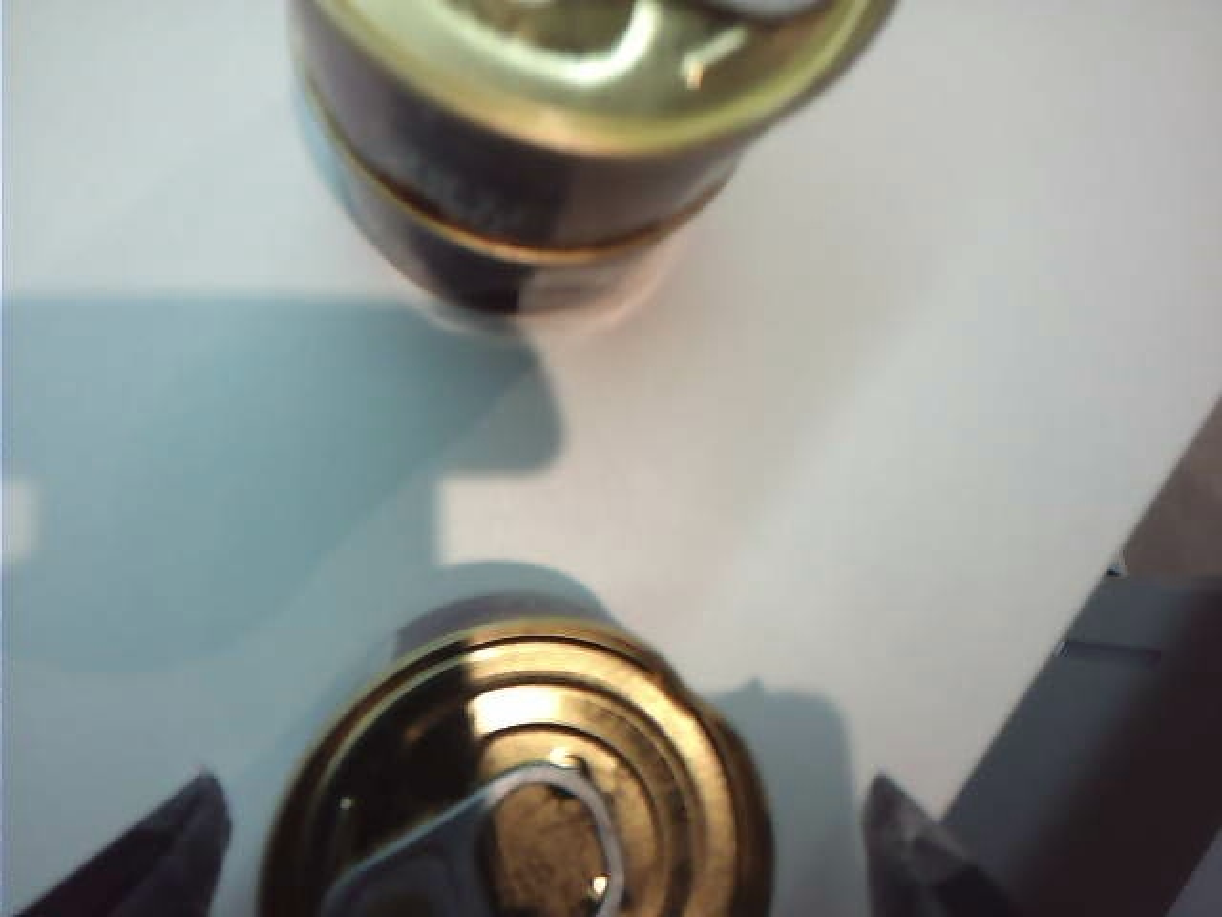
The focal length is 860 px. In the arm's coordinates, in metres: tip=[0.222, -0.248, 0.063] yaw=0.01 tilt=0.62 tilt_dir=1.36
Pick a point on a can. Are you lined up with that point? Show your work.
Can: pixel (531, 768)
Where the gripper would land if it went straight down: (542, 808)
Gap right in the image ≈ -0.002 m
Gap up in the image ≈ 0.004 m
Image right, in the arm's axes = (cos(yaw), sin(yaw)) = (cos(0.01), sin(0.01)) = (1.000, 0.010)
Image up, in the arm's axes = (-sin(yaw), cos(yaw)) = (-0.010, 1.000)
Move = gap right × image right + gap up × image up = -0.002 × (1.000, 0.010) + 0.004 × (-0.010, 1.000) = (-0.002, 0.004) m
New position = tip + move = (0.222, -0.248) + (-0.002, 0.004) = (0.220, -0.244) m
Distance to move = √((-0.002)² + 0.004²) = 0.004 m
Lined up (within 0.02 m)? 0.004 < 0.02, so yes
